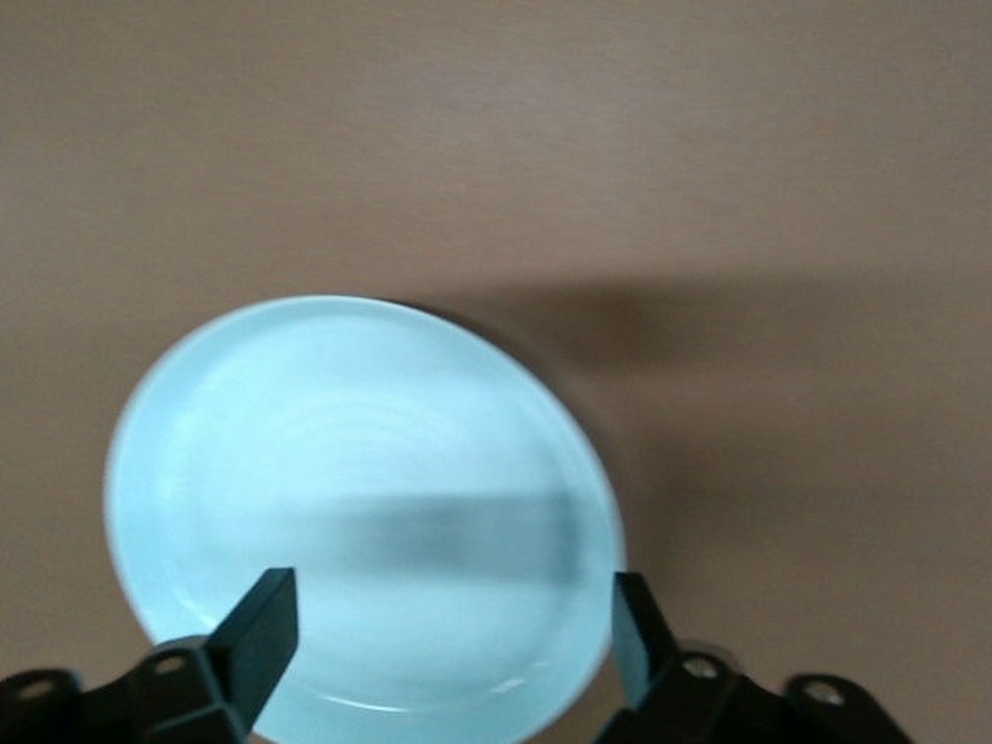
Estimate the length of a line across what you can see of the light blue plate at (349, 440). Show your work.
Real size ≈ 19.1 cm
Edges: (107, 520), (617, 520)
Size in the image = 617 - 107 = 510 px
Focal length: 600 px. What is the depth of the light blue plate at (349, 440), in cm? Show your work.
Distance from the camera = focal length × real size / size in the image = 600 × 19.1 / 510 = 22.5 cm
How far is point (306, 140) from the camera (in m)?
0.196
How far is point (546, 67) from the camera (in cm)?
18.1
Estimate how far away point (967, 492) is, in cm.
19.3
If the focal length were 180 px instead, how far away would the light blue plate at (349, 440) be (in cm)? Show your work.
Distance from the camera = focal length × real size / size in the image = 180 × 19.1 / 510 = 6.7 cm
